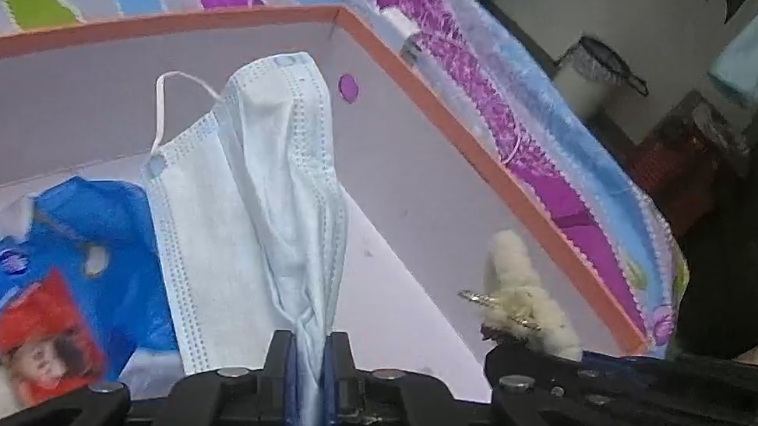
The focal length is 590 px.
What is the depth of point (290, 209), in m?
0.176
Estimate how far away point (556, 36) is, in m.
2.099
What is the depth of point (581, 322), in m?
0.313
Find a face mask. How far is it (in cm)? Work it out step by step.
Pixel: (245, 197)
Endpoints: (164, 276), (344, 249)
Span in pixels = √((344 - 164)² + (276 - 249)²) = 182 px
Real span ≈ 5.5 cm
Distance from the camera = focal length · real span / span in pixels = 590 · 5.5 / 182 = 17.8 cm
